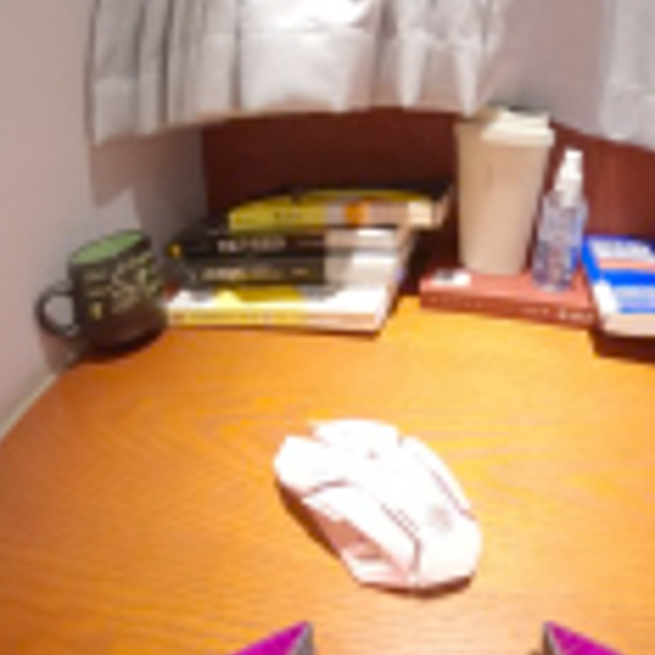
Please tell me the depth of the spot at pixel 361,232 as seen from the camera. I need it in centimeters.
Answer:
Estimated at 43.4 cm.
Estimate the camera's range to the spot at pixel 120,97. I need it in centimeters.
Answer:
The camera is 41.8 cm from the spot at pixel 120,97.
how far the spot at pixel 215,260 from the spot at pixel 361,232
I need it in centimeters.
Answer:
Roughly 14.4 cm in a straight line.
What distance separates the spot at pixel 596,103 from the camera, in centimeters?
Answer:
The camera is 40.8 cm from the spot at pixel 596,103.
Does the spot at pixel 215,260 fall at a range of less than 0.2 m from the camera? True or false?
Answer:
false
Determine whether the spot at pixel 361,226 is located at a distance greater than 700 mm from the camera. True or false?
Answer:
false
